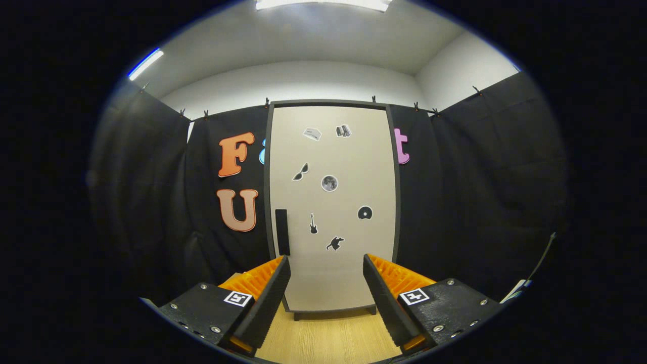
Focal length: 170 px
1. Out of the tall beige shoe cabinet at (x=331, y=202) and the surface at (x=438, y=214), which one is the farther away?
I think the surface at (x=438, y=214).
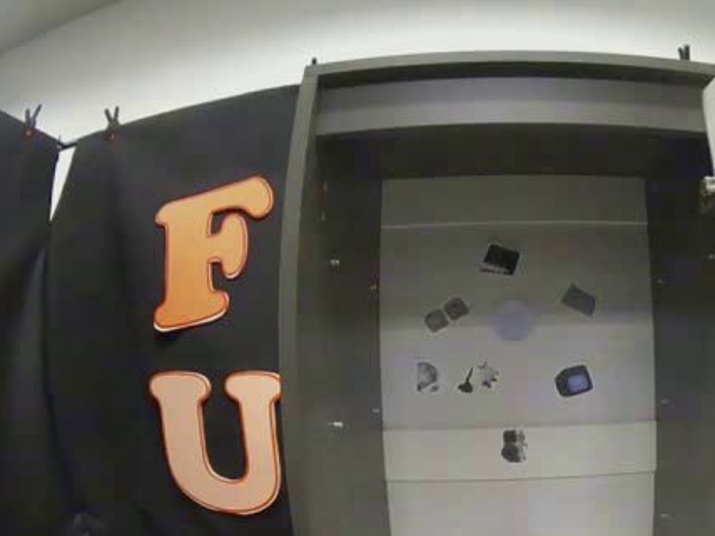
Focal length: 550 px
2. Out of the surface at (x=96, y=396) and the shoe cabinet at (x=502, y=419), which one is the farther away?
I think the surface at (x=96, y=396).
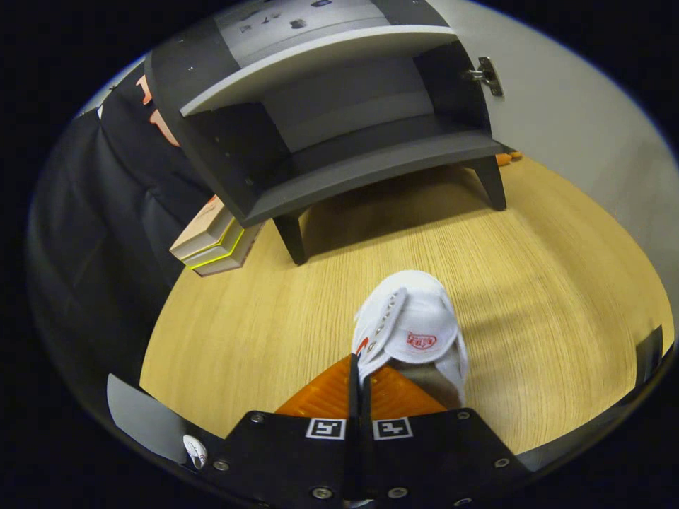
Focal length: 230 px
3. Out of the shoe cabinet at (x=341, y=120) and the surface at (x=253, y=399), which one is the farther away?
I think the shoe cabinet at (x=341, y=120).
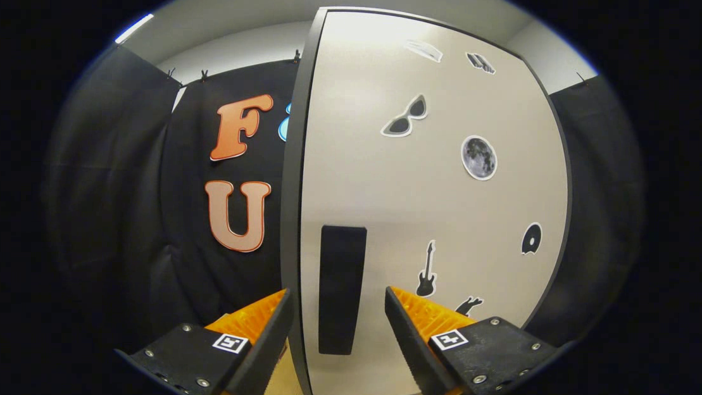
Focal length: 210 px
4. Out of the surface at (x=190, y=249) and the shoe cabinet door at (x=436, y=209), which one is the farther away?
I think the surface at (x=190, y=249).
